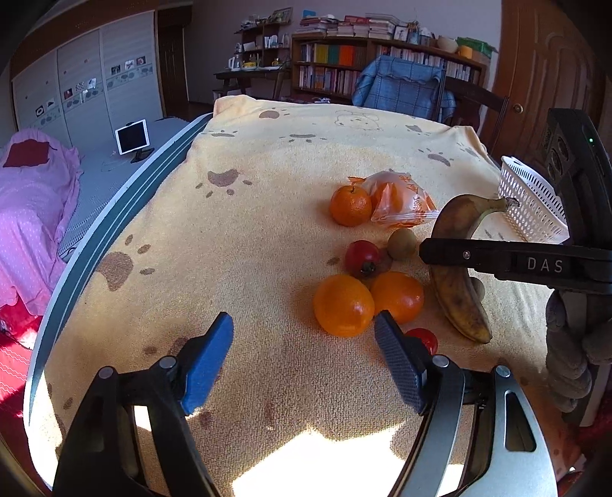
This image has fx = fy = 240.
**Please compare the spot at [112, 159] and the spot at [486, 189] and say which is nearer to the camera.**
The spot at [486, 189].

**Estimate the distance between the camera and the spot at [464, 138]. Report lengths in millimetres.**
447 mm.

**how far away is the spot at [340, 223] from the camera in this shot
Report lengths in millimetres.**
220 mm.

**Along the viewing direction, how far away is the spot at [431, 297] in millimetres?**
175 mm.

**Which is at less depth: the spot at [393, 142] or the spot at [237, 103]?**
The spot at [393, 142].

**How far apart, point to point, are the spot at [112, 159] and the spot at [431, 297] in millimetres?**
1898 mm.

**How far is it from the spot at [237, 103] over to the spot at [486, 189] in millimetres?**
539 mm.

